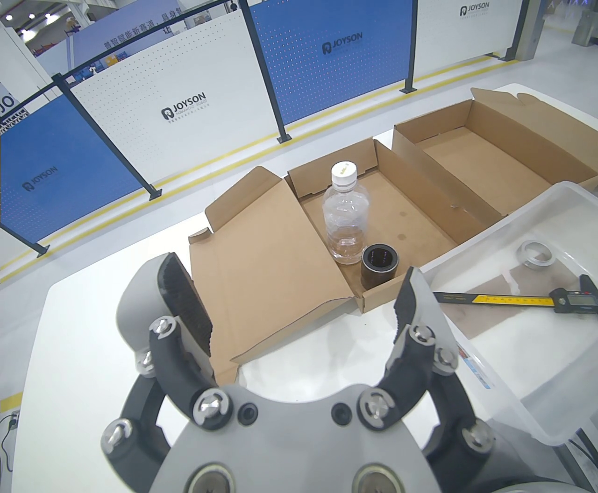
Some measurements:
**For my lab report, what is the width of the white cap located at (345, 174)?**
2.9 centimeters

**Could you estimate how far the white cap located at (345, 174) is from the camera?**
26.1 centimeters

